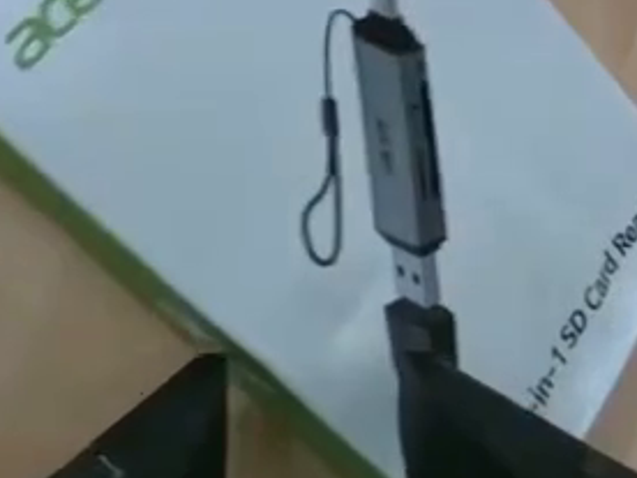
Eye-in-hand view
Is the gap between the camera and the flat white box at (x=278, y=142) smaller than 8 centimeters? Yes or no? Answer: No.
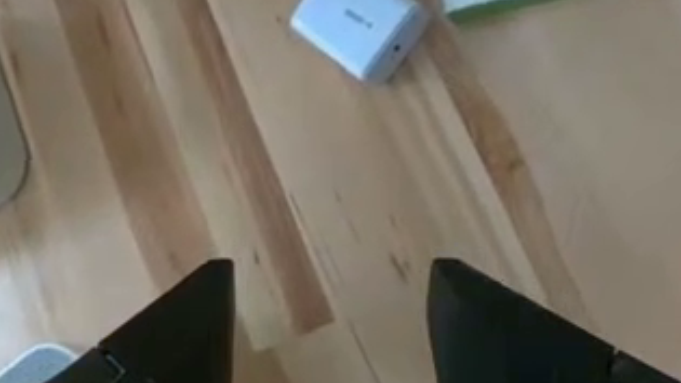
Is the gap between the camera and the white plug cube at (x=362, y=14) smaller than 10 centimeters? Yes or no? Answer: No.
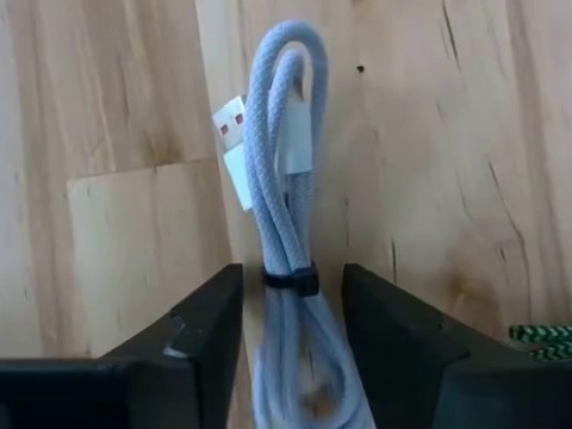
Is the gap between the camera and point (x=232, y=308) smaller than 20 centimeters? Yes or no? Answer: Yes.
